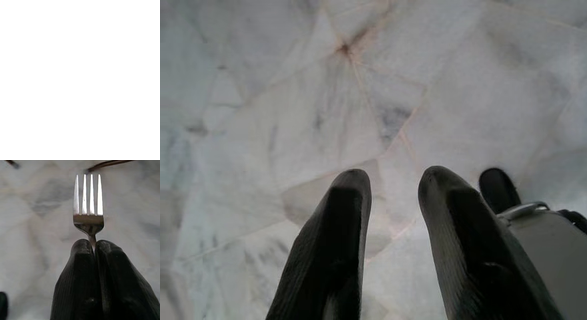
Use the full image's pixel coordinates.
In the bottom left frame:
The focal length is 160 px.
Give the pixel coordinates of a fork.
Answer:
(88, 220)

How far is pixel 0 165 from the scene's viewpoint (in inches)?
32.17

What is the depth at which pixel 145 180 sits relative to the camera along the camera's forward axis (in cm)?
84.2

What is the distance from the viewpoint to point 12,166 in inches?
32.15

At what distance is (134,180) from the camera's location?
2.741 ft

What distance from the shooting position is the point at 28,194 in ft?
2.575

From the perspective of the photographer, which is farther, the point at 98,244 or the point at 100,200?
the point at 100,200

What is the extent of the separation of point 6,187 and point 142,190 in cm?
70.4

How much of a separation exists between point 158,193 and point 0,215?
2.684ft

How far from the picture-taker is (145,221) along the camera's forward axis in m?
0.813

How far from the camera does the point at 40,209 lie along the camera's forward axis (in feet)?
2.528

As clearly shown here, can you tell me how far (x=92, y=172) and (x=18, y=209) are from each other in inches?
16.84

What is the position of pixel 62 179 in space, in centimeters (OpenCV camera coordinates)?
(-9.2, -31.5, 80.3)

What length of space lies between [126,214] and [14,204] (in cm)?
57.0

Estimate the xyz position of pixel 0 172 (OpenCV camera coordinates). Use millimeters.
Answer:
(-427, -362, 808)

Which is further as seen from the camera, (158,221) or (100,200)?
(158,221)

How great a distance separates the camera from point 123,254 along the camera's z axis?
75 millimetres

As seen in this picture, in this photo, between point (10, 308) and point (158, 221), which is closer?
point (10, 308)
